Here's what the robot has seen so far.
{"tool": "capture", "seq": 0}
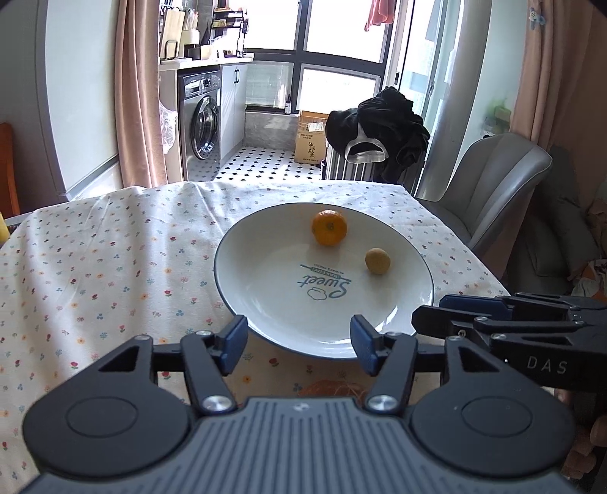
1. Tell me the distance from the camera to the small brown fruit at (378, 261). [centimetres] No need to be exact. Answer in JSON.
{"result_cm": 29}
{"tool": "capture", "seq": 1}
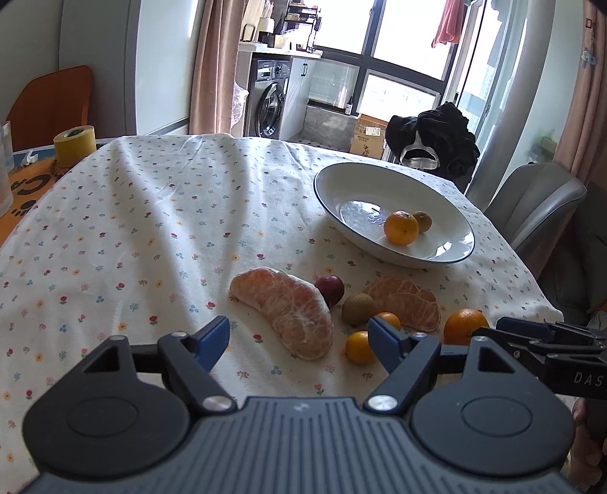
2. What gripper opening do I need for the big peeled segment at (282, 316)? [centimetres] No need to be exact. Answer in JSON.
{"result_cm": 4}
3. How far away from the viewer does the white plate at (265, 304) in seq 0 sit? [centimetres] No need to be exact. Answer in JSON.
{"result_cm": 25}
